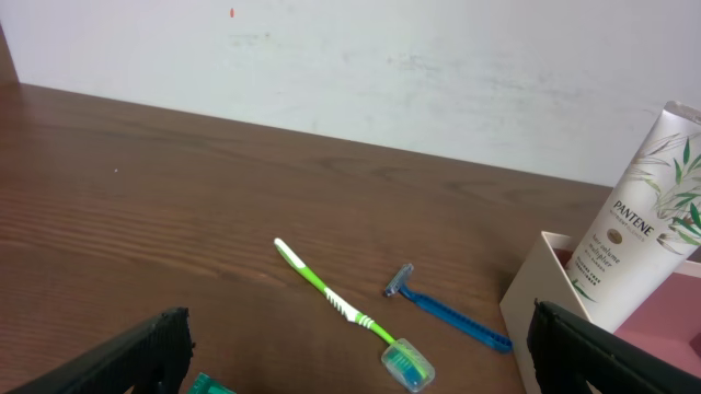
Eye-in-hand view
Q: Which side edge, left or right, could the white tube at [641, 239] reach with the shorter sideways trip? Return JSON.
A: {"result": "right"}
Q: If the white tube at [641, 239] and the blue razor at [449, 315] traded places, would the white tube at [641, 239] then be on the left or right of the blue razor at [449, 315] in the photo? Return JSON.
A: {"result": "left"}
Q: With y pointing up, when moving the mouse from the white tube at [641, 239] to the green toothbrush at [412, 371], is the vertical offset negative or positive? Return JSON.
A: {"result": "negative"}
Q: After mirroring the image left-to-right, on which side of the gripper, right or left, would the blue razor at [449, 315] sit? Return JSON.
A: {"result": "left"}
